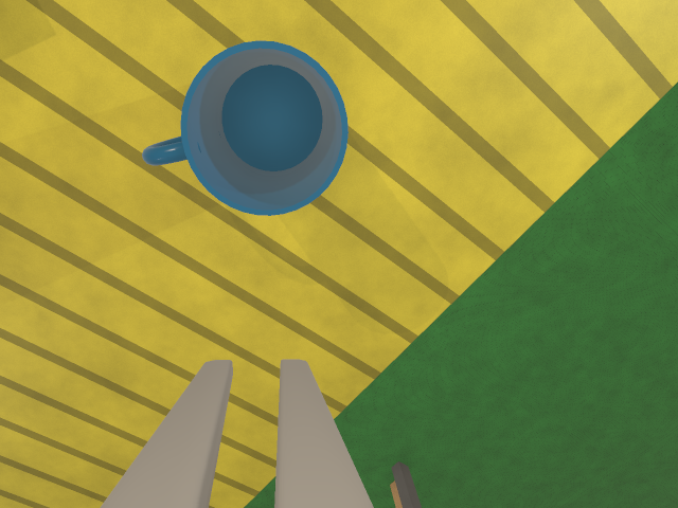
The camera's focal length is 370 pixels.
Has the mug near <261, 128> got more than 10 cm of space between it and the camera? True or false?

True.

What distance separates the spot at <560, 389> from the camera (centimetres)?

140.2 cm.

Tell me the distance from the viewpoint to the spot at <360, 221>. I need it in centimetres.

31.8 cm.

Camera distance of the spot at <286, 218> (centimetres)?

30.8 cm.

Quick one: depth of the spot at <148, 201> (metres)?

0.286 m.

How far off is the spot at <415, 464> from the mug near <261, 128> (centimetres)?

154.0 cm.

